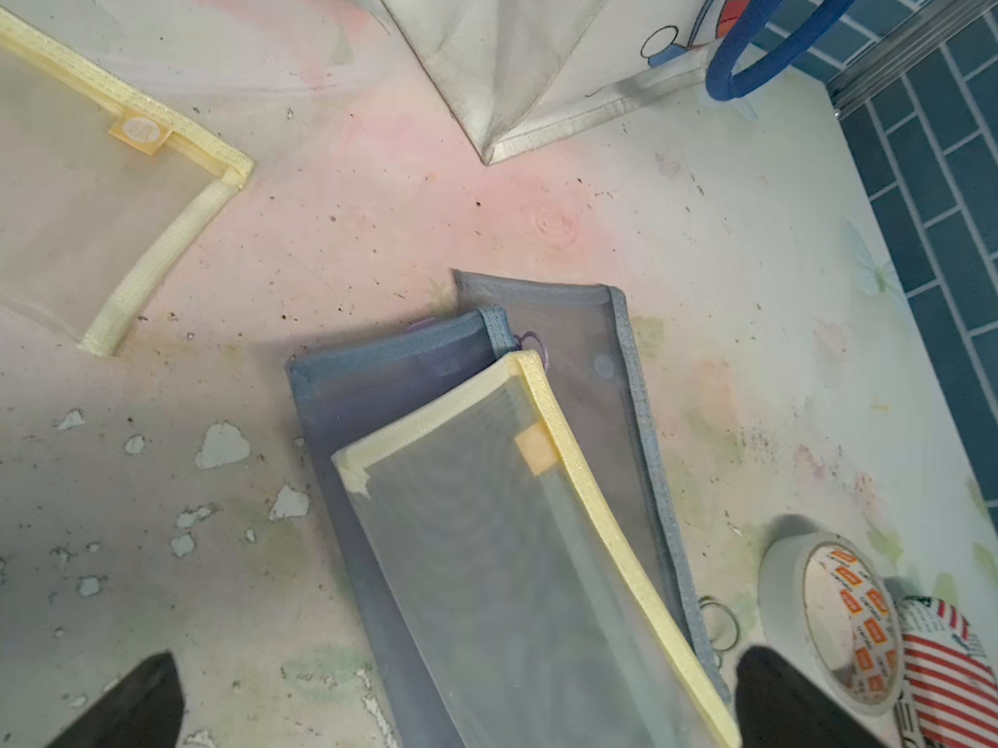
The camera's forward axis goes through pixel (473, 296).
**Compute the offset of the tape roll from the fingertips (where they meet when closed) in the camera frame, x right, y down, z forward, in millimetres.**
236, 122, 262

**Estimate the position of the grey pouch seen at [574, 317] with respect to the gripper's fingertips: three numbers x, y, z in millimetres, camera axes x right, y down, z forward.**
70, -61, 249

